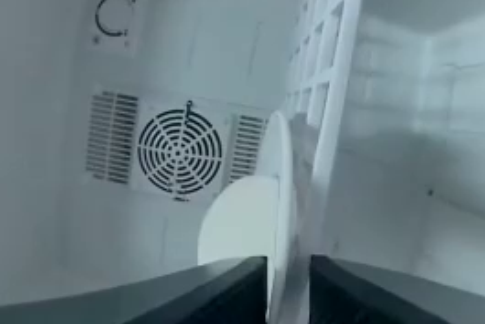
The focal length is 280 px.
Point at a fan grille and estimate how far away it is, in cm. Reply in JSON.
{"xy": [182, 154], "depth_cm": 24.9}
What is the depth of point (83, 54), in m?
0.24
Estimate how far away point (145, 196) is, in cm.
25.5
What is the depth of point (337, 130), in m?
0.12
